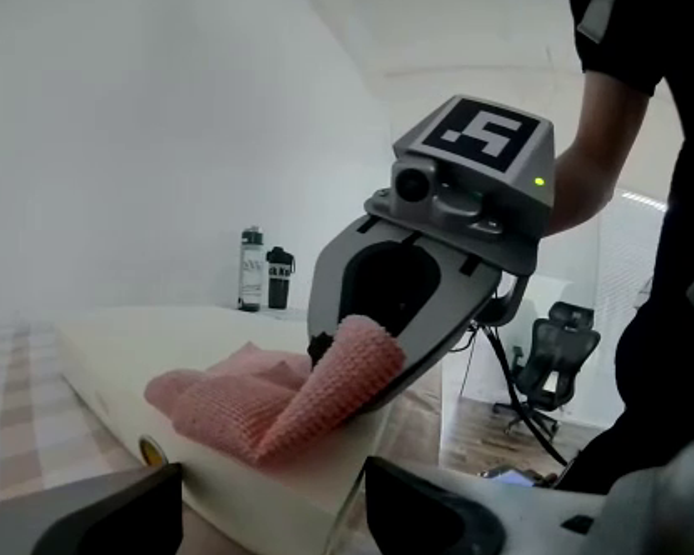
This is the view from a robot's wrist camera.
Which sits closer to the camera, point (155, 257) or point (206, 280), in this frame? Point (155, 257).
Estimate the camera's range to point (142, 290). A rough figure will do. 0.49 m.
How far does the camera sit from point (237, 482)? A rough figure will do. 0.06 m.
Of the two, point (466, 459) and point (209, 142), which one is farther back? Point (466, 459).
